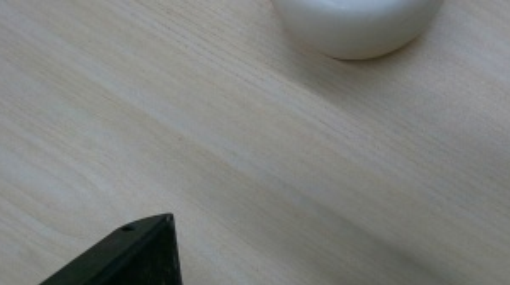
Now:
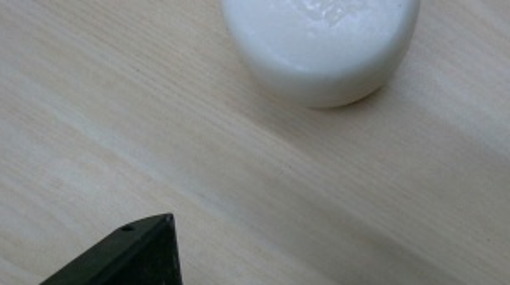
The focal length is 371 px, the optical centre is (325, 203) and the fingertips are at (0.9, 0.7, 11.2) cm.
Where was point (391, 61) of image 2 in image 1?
[433, 3]
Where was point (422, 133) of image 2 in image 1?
[460, 85]
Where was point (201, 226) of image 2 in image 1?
[233, 184]
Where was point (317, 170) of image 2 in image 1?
[351, 125]
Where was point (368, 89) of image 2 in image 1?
[407, 34]
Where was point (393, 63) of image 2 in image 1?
[434, 6]
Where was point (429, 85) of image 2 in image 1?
[467, 36]
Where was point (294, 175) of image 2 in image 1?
[329, 131]
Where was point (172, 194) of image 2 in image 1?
[203, 152]
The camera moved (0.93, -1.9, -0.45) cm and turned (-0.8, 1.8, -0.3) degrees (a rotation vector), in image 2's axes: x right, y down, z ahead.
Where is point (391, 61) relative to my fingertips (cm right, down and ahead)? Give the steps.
Match in image 1: (433, 3)
Lens distortion: small
Without the rotation = (433, 3) rotated by (0.8, -1.8, 0.3) degrees = (422, -1)
Disparity in y = -1 - 61 = -62 px
Pixels from centre = -1 - 203 = -204 px
Depth = (focal length × move down - pixels from centre × move ahead) / disparity = (371 × (-1.9) - (-204) × (-0.45)) / (-62) = (-704.9 - 91.8) / (-62) = -796.7 / (-62) = 12.9 cm
Right of the camera = (x - centre x) × depth / focal length = (391 - 325) × 12.9 / 371 = 2.3 cm
Down from the camera = (y - centre y) × depth / focal length = (61 - 203) × 12.9 / 371 = -4.9 cm
From the fingertips = (right, down, depth) - fingertips = (2.3, -4.9, 12.9) - (0.9, 0.7, 11.2) = (1.4, -5.6, 1.7) cm
Is that point where the fingertips would close? no
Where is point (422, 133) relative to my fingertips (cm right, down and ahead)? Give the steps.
Match in image 1: (460, 85)
Lens distortion: small
Without the rotation = (460, 85) rotated by (0.8, -1.8, 0.3) degrees = (448, 81)
Disparity in y = 81 - 133 = -52 px
Pixels from centre = 81 - 203 = -122 px
Depth = (focal length × move down - pixels from centre × move ahead) / disparity = (371 × (-1.9) - (-122) × (-0.45)) / (-52) = (-704.9 - 54.9) / (-52) = -759.8 / (-52) = 14.6 cm
Right of the camera = (x - centre x) × depth / focal length = (422 - 325) × 14.6 / 371 = 3.8 cm
Down from the camera = (y - centre y) × depth / focal length = (133 - 203) × 14.6 / 371 = -2.8 cm
From the fingertips = (right, down, depth) - fingertips = (3.8, -2.8, 14.6) - (0.9, 0.7, 11.2) = (2.9, -3.5, 3.4) cm
Is that point where the fingertips would close? no
